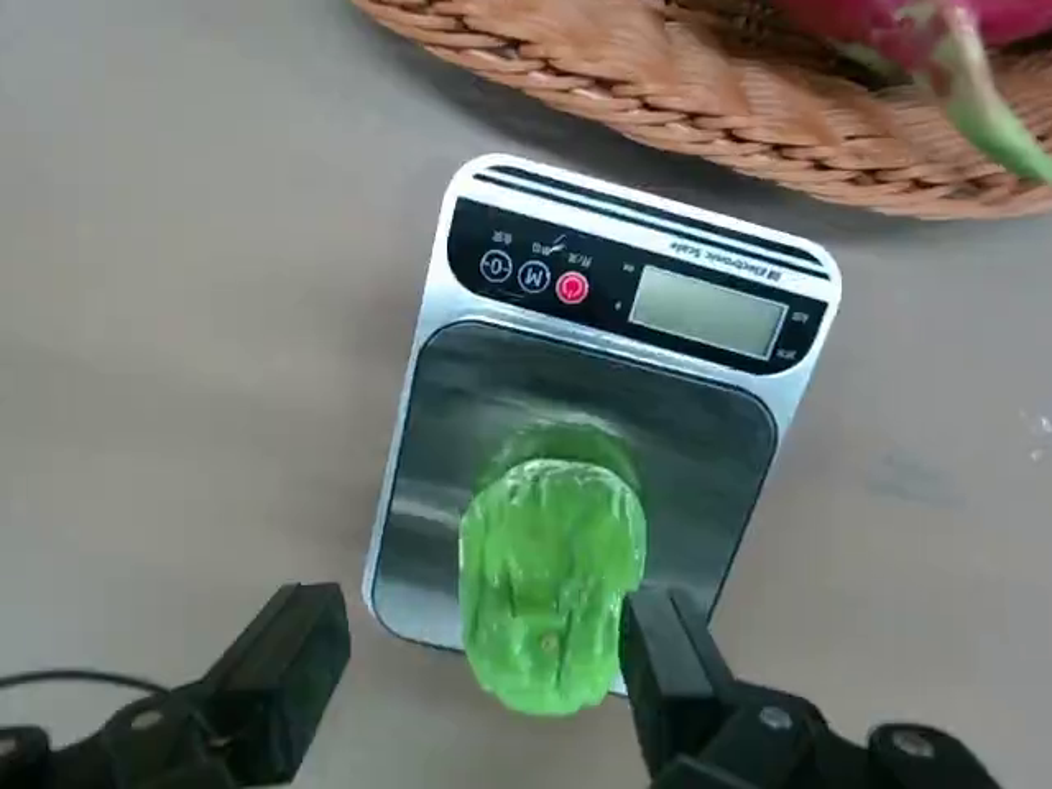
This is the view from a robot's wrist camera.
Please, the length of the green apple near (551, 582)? 4.0 in
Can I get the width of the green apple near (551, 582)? 2.3 in
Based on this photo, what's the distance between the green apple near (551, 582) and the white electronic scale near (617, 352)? 3.7 in
